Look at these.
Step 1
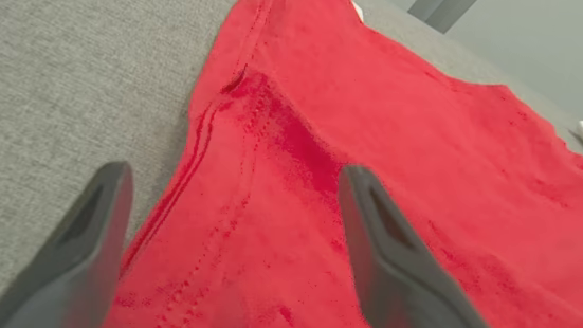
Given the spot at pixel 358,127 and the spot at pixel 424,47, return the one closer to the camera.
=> the spot at pixel 358,127
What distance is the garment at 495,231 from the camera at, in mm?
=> around 232 mm
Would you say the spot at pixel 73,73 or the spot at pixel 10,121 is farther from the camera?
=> the spot at pixel 73,73
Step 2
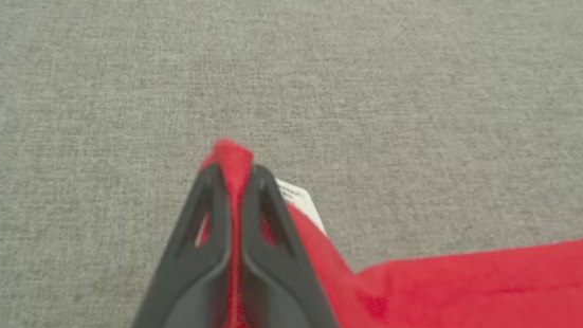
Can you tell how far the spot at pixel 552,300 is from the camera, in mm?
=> around 145 mm
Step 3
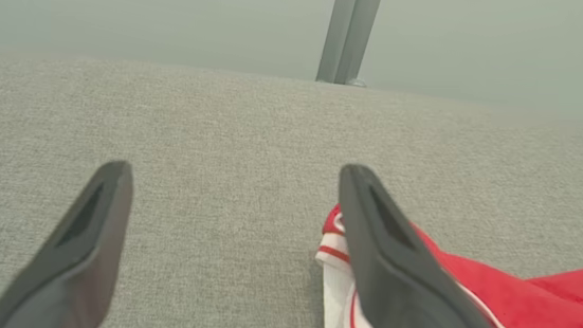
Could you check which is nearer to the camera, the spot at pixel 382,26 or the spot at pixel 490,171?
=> the spot at pixel 490,171
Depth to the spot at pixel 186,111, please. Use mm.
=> around 380 mm
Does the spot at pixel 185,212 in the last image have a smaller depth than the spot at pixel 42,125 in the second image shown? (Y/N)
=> N
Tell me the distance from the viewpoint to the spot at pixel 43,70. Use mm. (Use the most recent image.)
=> around 402 mm
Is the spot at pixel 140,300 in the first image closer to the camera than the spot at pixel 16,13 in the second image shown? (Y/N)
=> Y
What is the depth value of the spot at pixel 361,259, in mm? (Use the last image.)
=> around 91 mm
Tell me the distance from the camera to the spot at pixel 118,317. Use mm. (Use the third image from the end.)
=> around 122 mm
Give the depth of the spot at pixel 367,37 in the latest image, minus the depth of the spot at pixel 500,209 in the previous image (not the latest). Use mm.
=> 663 mm
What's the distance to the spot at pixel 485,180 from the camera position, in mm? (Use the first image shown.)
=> around 255 mm
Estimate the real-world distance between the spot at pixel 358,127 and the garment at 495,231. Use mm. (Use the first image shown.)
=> around 73 mm
